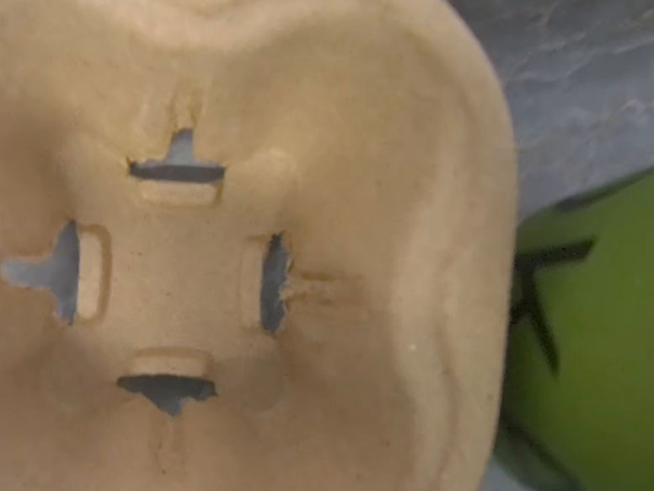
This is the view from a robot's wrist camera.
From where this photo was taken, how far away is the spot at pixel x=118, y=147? The camera sees the spot at pixel x=118, y=147 at a depth of 11.4 centimeters.
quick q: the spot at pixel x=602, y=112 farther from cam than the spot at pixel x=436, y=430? Yes.
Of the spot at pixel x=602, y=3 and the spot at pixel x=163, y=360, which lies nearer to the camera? Between the spot at pixel x=602, y=3 and the spot at pixel x=163, y=360, the lens is nearest to the spot at pixel x=163, y=360.
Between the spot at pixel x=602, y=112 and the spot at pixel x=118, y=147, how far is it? The spot at pixel x=602, y=112 lies at a distance from the spot at pixel x=118, y=147 of about 11.8 centimeters.
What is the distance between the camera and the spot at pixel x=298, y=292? Seen from the camera, the spot at pixel x=298, y=292 lies at a depth of 12.2 centimeters.
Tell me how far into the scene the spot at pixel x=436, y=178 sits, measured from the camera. In camera coordinates, the spot at pixel x=436, y=178 has a depth of 10.3 centimeters.
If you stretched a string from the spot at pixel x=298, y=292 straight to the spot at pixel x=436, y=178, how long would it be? The distance separating the spot at pixel x=298, y=292 and the spot at pixel x=436, y=178 is roughly 3.6 centimeters.
